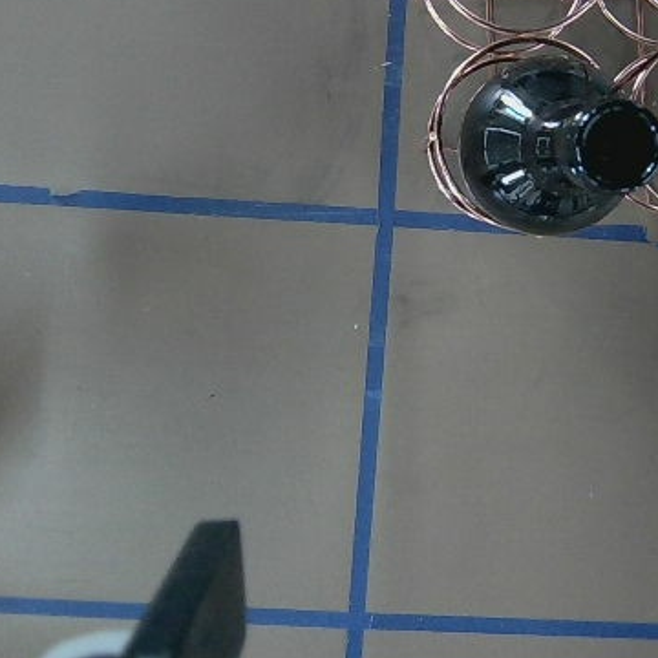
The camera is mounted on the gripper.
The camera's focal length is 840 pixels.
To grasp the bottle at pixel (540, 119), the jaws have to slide right.
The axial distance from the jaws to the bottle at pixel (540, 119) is 5.9 in.
